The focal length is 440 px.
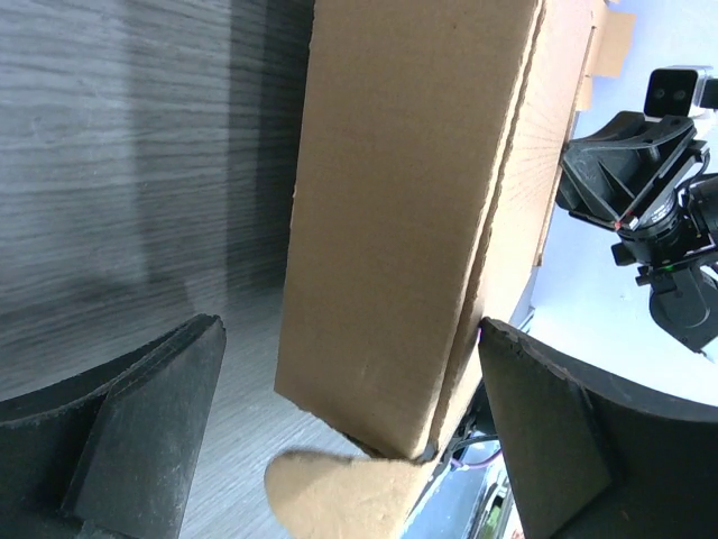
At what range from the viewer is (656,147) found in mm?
351

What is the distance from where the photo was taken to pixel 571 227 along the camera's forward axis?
0.754 meters

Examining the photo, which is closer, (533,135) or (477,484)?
(533,135)

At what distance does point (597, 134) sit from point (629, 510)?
0.379 m

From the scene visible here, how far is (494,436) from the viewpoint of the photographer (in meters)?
0.551

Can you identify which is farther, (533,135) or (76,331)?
(533,135)

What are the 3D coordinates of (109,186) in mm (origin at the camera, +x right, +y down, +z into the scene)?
(-70, -24, 122)

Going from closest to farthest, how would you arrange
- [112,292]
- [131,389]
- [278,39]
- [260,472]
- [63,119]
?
[131,389]
[63,119]
[112,292]
[278,39]
[260,472]

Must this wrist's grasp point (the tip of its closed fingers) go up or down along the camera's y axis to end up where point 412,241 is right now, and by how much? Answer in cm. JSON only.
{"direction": "up", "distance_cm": 2.7}

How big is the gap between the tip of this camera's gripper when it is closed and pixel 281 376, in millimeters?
33

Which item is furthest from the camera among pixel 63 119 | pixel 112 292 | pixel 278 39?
pixel 278 39

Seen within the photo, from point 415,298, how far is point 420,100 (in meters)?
0.054

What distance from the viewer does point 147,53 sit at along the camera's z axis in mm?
120

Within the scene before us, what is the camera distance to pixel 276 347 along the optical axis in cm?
20.4

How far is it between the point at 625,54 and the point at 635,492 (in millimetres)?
771

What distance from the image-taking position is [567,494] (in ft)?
0.287

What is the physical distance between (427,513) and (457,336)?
20.09 inches

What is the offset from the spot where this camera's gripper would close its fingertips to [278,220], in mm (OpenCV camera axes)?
(-30, -39, 34)

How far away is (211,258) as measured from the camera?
0.521ft

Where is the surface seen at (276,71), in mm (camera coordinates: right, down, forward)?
(-31, -73, 160)

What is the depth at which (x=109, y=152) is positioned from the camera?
11.9 centimetres

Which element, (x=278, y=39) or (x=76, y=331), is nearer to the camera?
(x=76, y=331)

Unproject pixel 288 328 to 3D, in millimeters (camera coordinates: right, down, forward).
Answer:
(-24, 19, 151)

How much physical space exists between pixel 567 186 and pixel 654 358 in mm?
535

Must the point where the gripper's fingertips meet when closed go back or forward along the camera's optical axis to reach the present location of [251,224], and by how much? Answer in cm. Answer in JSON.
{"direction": "forward", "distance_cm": 2.1}

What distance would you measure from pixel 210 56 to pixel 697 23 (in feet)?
2.506

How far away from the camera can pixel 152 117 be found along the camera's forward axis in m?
0.126
